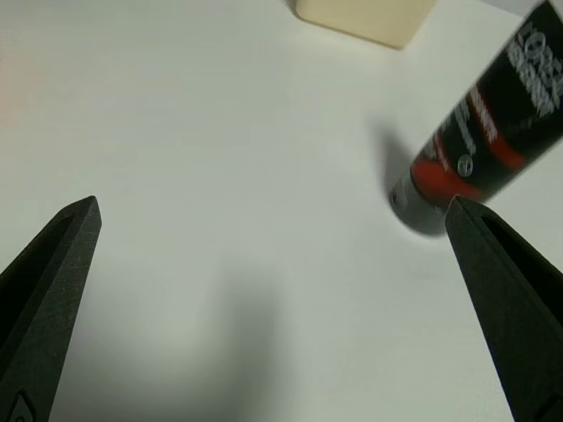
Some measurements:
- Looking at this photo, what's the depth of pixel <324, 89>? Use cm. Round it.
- Estimated at 37 centimetres.
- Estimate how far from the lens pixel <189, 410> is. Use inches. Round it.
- Close to 8 inches.
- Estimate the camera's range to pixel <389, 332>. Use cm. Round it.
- Somewhere near 26 centimetres.
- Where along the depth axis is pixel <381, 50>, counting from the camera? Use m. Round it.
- Roughly 0.44 metres.
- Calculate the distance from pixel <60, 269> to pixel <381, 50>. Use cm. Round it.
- ~40 centimetres
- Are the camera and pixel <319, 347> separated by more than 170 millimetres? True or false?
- True.
